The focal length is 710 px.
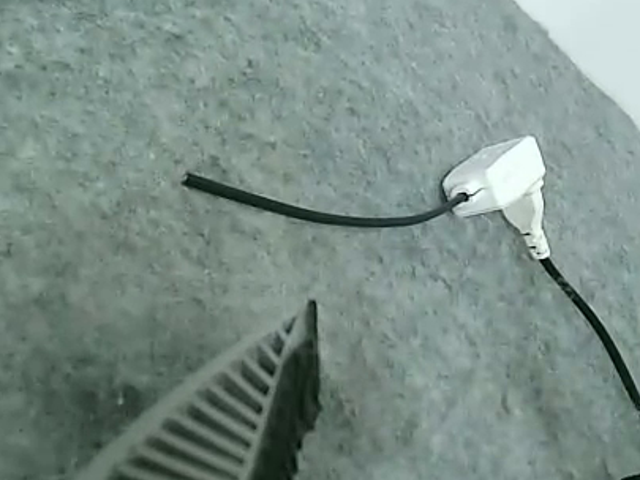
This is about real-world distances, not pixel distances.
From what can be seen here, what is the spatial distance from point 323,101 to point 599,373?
193 mm

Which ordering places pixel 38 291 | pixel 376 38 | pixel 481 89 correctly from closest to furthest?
pixel 38 291, pixel 376 38, pixel 481 89

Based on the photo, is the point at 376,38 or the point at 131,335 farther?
the point at 376,38

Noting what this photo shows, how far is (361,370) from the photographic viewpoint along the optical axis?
9.57 inches

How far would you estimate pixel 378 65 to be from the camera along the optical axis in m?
0.319

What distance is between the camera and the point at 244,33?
26.9cm

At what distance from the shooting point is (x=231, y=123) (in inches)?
9.74

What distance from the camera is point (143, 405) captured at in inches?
7.51

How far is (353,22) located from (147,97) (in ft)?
0.413

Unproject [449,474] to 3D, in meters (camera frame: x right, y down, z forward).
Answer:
(0.046, 0.082, 0.251)

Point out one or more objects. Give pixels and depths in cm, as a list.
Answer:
- white socket (493, 169): 29.9 cm
- small plug (527, 225): 33.2 cm

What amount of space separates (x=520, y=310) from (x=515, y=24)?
209 mm

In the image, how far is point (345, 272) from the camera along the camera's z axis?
0.256m

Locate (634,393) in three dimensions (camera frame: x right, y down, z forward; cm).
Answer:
(16.0, 7.9, 35.4)

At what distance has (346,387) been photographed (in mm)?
236

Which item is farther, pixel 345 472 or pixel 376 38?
pixel 376 38

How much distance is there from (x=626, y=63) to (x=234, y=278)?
0.369 m

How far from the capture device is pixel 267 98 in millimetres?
264
